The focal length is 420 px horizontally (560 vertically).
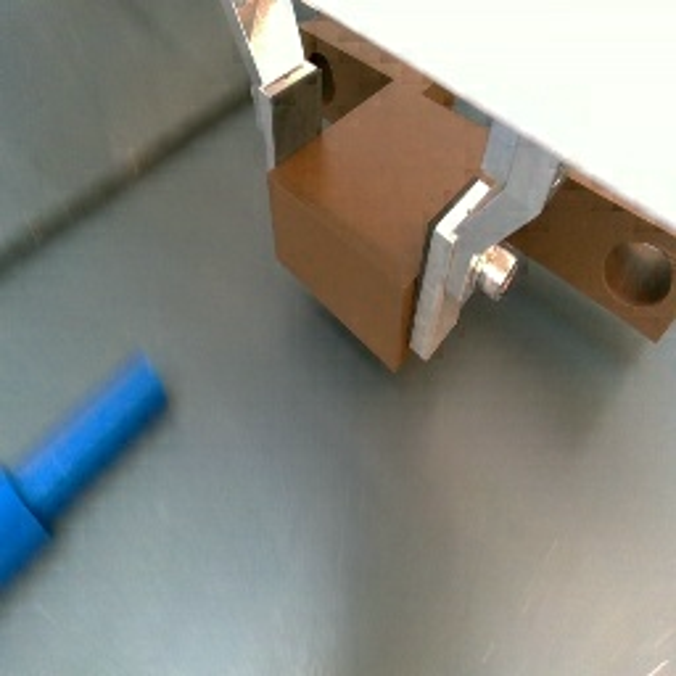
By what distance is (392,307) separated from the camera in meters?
0.13

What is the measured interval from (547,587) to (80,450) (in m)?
0.14

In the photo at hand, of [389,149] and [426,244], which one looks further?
[389,149]

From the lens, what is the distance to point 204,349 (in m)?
0.16

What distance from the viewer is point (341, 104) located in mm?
220

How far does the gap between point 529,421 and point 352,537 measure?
0.232 ft

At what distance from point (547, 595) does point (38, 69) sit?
26.1cm

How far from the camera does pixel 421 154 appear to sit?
0.529 feet

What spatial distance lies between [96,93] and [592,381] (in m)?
0.25

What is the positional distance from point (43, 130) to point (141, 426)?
13.1cm

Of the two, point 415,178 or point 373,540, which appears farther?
point 415,178

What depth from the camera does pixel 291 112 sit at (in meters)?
0.15

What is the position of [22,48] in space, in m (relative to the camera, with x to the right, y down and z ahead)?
(-0.141, -0.101, 0.189)

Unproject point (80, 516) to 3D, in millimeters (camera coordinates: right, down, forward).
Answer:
(-80, 42, 132)

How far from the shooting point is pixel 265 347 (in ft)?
0.54

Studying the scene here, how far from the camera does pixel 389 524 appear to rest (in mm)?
130

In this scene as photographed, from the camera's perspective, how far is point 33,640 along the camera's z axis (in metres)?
0.12

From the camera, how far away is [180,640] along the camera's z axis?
0.376 feet

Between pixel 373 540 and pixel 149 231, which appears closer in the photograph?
pixel 373 540

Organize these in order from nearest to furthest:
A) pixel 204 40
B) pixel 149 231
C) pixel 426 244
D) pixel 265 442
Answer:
pixel 426 244 → pixel 265 442 → pixel 149 231 → pixel 204 40

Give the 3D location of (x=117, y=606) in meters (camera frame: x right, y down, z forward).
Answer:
(-0.062, 0.058, 0.119)

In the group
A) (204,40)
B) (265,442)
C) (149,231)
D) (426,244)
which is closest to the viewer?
(426,244)

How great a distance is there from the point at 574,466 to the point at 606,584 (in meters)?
0.03
